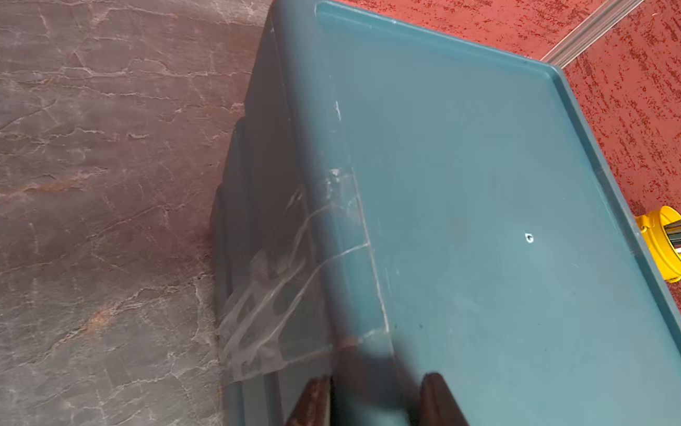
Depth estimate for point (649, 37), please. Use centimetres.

Somewhere near 56.7 centimetres.

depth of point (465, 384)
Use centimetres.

10.4 centimetres from the camera.

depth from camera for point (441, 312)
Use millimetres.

Its depth is about 111 millimetres.

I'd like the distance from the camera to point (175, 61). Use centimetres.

Estimated at 36.3 centimetres.

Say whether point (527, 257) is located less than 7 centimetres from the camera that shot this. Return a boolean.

False

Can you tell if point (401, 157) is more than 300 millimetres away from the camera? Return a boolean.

False

